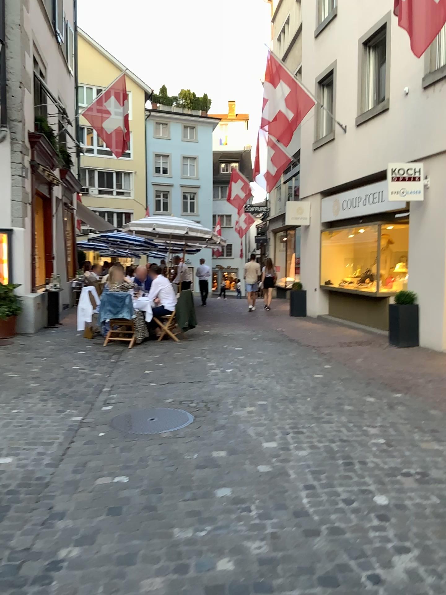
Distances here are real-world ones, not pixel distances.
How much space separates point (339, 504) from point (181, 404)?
2.15m

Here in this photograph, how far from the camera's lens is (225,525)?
2562 millimetres

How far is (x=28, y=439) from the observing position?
375 cm

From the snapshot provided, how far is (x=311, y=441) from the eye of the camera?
376cm

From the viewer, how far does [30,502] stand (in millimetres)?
2824

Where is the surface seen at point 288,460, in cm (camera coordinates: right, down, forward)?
(46, 117, 340)

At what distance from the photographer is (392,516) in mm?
2664

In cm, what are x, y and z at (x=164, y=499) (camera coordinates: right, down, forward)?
(-33, 120, 284)

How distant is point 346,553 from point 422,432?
2.04 metres

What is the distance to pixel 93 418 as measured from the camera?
425cm

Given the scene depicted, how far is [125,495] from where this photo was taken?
9.51ft

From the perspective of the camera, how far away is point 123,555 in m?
2.31

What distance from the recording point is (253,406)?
4598 mm

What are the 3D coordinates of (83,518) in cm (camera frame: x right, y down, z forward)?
(-74, 122, 265)

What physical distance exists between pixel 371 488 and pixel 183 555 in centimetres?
129
